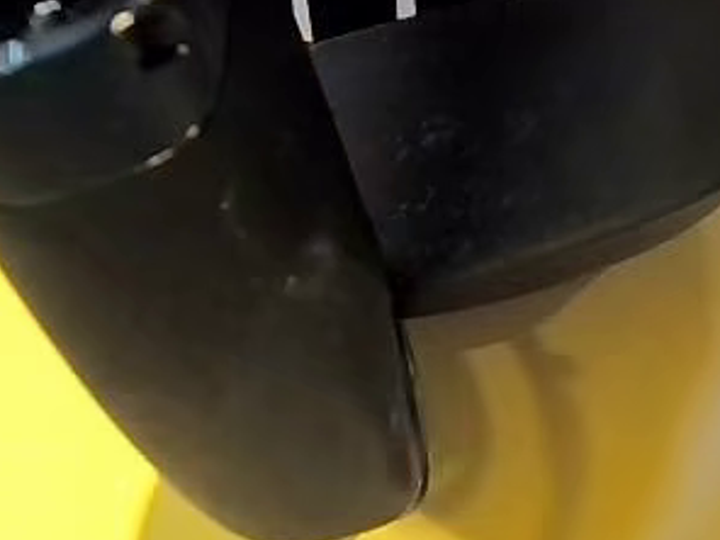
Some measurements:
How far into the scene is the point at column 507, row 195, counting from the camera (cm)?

8.1

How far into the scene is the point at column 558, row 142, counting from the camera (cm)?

7.9

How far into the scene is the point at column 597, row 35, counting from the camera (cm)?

7.7

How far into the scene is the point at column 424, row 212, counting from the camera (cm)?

8.3

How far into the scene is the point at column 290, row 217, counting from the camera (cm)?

6.2

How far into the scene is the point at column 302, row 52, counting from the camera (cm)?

6.3

